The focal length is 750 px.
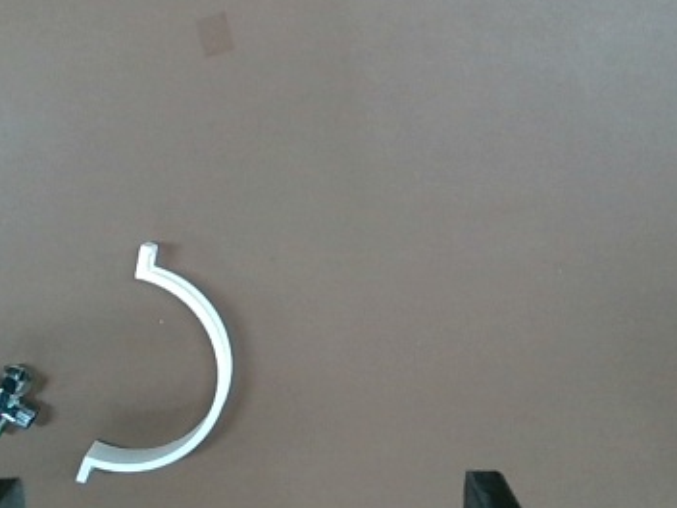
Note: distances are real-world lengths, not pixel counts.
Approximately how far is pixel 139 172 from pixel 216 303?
4.61 inches

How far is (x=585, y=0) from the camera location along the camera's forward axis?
1.782 ft

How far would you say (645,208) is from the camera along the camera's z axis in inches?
22.17

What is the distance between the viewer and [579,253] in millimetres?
568

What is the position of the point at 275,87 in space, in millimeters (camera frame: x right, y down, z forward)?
(-47, -125, 554)

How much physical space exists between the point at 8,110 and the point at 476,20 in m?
0.362

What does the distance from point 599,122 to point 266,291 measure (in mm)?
278

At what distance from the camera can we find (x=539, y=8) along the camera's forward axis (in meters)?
0.544

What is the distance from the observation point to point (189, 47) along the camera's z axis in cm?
55.0

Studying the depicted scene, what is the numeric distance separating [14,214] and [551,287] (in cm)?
41.7

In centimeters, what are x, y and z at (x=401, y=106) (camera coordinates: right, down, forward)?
(4.6, -11.0, 55.5)

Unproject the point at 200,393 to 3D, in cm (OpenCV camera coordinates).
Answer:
(-10.8, 10.9, 58.7)

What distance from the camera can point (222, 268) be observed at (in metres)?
0.573

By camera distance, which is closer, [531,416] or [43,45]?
[43,45]

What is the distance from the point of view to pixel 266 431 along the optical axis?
59.1cm

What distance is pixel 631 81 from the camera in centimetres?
55.1

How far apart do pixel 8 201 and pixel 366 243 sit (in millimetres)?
281

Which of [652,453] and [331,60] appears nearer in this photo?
[331,60]

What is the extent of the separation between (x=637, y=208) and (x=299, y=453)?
1.040ft

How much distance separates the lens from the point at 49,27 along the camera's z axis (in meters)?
0.549
